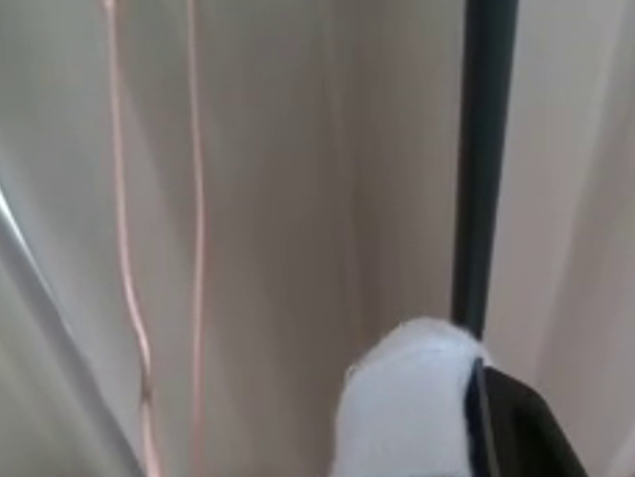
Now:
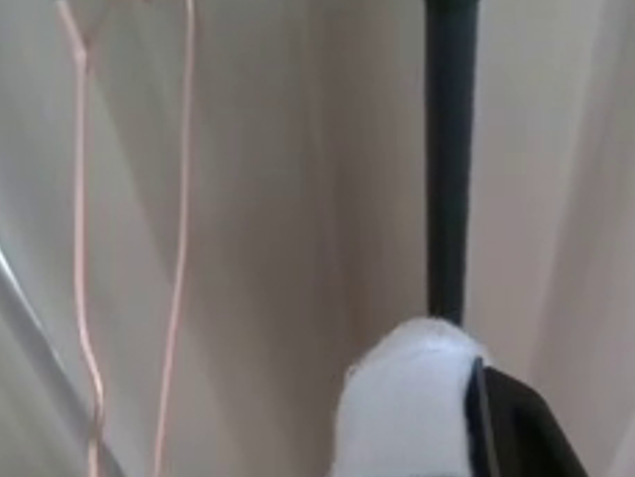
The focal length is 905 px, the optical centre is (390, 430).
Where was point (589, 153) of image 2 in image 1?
[614, 128]
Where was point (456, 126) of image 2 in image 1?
[494, 87]
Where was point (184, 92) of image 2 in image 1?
[204, 55]
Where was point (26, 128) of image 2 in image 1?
[42, 89]
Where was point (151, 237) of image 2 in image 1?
[165, 203]
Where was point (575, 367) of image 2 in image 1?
[589, 347]
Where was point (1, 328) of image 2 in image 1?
[11, 294]
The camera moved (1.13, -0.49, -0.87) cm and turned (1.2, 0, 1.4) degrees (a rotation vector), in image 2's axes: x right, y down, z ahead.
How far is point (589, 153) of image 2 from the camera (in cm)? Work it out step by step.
Same point in image 1: (614, 128)
Lens distortion: small
Without the rotation = (614, 128) rotated by (-1.2, 0, -1.4) degrees = (605, 144)
Shift in x = 605 − 589 = 16 px
Pixels from centre = 605 − 390 = 215 px
Depth = (focal length × move right − pixels from centre × move ahead) ÷ shift = (905 × 1.13 − 215 × (-0.87)) ÷ 16 = (1022.65 − (-187.05)) ÷ 16 = 1209.7 ÷ 16 = 75.6 cm
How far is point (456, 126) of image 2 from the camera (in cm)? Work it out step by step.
Same point in image 1: (494, 87)
Lens distortion: small
Without the rotation = (494, 87) rotated by (-1.2, 0, -1.4) degrees = (485, 106)
Shift in x = 485 − 456 = 29 px
Pixels from centre = 485 − 390 = 95 px
Depth = (focal length × move right − pixels from centre × move ahead) ÷ shift = (905 × 1.13 − 95 × (-0.87)) ÷ 29 = (1022.65 − (-82.65)) ÷ 29 = 1105.3 ÷ 29 = 38.1 cm
